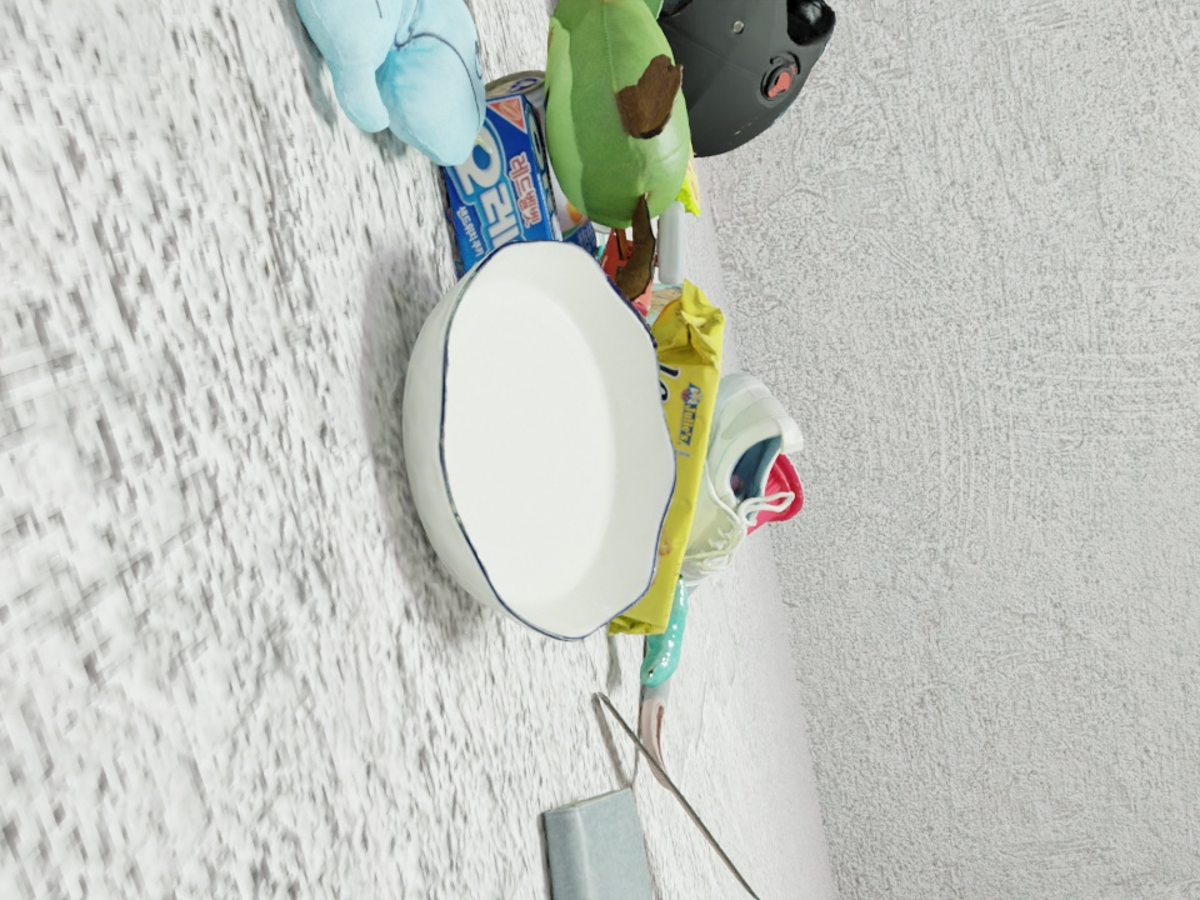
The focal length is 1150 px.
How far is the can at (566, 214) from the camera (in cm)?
80.9
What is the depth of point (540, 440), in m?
0.577
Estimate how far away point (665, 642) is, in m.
0.903
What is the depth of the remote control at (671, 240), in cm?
81.2
